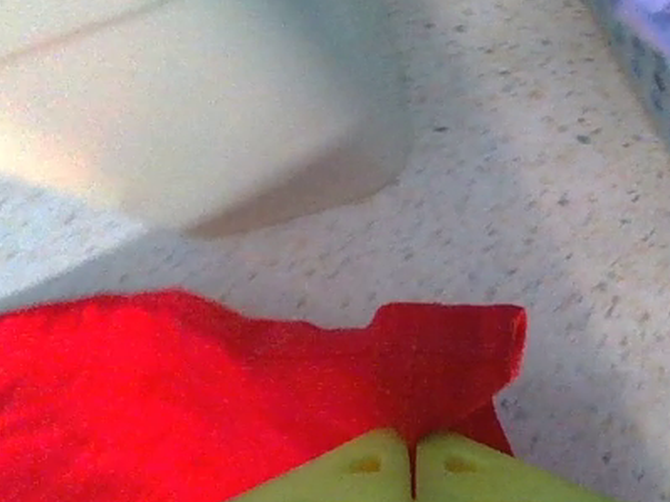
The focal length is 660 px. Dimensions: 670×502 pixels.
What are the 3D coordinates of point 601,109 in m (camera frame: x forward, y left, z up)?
(0.245, -0.104, 0.055)

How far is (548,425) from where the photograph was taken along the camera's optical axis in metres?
0.23

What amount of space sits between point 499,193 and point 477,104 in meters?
0.04

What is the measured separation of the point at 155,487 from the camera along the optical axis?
28.0 centimetres

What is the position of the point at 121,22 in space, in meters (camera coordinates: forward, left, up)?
(0.139, 0.044, 0.048)

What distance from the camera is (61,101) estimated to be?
16.4 centimetres

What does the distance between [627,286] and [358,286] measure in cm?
10.3

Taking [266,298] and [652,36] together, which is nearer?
[652,36]

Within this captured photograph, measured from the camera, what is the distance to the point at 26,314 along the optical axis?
1.043 ft

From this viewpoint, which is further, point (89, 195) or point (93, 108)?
point (89, 195)

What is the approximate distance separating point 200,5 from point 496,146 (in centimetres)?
15.0

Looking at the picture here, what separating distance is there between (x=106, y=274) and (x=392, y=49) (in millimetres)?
165

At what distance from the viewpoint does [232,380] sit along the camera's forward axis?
0.851 feet

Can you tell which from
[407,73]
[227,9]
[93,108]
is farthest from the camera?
[407,73]

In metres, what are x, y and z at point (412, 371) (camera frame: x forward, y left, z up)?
(0.106, -0.013, -0.019)

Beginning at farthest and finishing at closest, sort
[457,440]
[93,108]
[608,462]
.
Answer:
1. [608,462]
2. [93,108]
3. [457,440]

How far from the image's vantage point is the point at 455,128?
0.27m

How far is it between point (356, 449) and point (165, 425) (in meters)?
0.21

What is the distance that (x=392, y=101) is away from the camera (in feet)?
0.81

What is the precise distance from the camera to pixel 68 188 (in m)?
0.22

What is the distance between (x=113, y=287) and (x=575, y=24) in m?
0.23

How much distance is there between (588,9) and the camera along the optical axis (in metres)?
0.25

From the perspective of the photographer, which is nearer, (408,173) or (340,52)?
(340,52)
